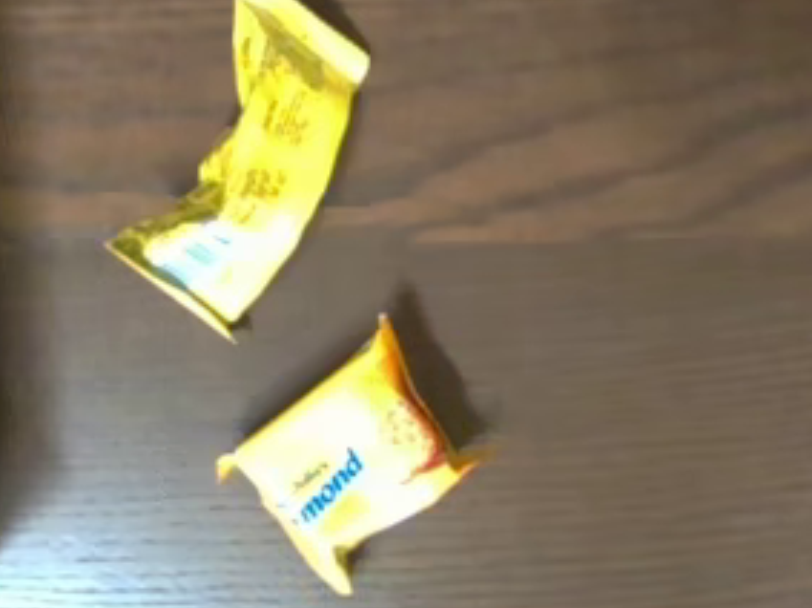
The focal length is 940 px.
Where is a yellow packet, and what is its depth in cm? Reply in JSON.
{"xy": [208, 250], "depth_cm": 29.3}
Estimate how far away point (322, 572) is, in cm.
31.5
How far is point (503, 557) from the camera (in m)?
0.324
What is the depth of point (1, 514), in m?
0.327
